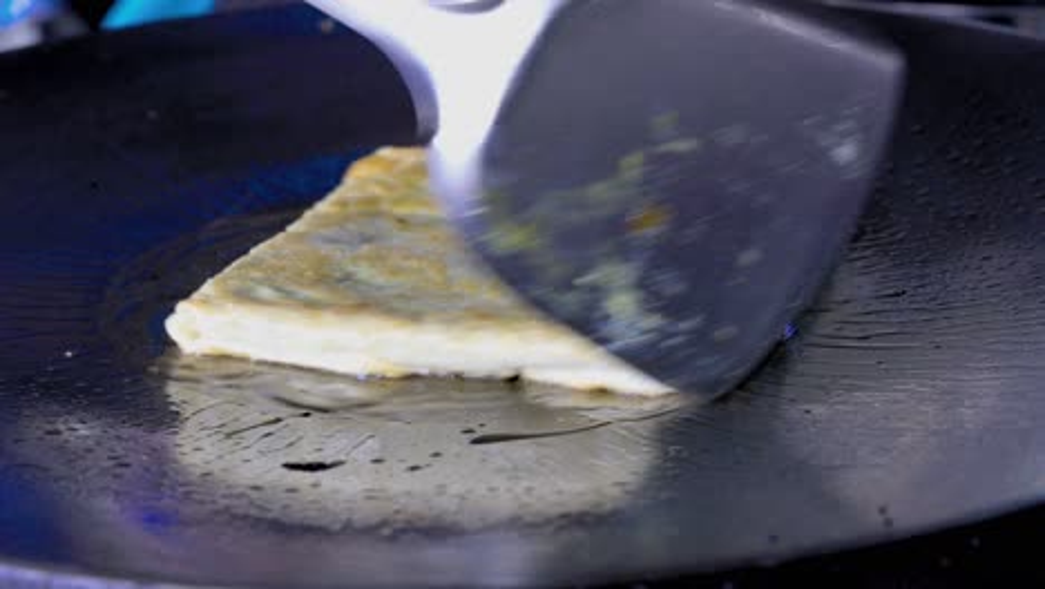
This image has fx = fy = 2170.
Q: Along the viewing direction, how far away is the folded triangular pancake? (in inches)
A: around 21.8 inches
